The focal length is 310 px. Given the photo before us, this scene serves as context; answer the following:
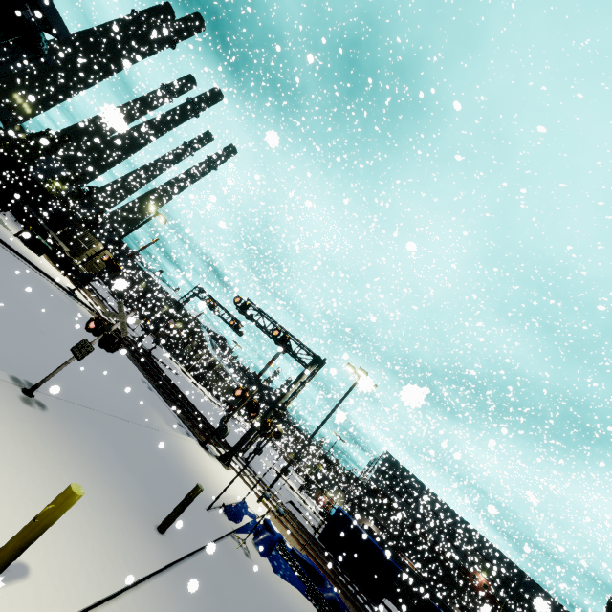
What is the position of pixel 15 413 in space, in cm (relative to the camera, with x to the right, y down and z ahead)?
(-579, 215, 611)

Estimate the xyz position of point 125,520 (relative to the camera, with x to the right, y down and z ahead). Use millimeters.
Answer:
(-3672, 4374, 6234)

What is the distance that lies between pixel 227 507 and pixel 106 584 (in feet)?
27.4

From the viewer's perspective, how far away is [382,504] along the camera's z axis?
4897cm

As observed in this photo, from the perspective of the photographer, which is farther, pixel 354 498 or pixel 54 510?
pixel 354 498

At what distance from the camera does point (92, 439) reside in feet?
25.5

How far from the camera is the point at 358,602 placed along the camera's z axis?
57.5ft

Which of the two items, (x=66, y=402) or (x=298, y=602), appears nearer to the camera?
(x=66, y=402)

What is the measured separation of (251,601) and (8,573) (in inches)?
270

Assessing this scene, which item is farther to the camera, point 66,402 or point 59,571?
point 66,402

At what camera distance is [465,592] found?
1802 inches

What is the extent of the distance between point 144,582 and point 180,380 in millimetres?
36594

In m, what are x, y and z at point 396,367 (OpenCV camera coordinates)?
(2.78, 1.90, 9.41)

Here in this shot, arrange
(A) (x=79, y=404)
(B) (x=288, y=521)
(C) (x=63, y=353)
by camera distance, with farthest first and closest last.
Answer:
(B) (x=288, y=521) > (C) (x=63, y=353) > (A) (x=79, y=404)

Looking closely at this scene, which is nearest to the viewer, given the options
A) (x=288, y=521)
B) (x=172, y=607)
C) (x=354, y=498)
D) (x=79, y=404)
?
(x=172, y=607)

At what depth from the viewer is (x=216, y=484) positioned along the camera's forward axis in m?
13.7

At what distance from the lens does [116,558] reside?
17.0ft

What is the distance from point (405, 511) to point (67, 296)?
56.7 metres

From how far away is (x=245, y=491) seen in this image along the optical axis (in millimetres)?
17141

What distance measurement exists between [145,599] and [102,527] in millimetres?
1410

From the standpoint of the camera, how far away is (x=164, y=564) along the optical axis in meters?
6.13

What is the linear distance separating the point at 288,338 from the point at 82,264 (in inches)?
799

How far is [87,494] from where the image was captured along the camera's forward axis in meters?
5.90
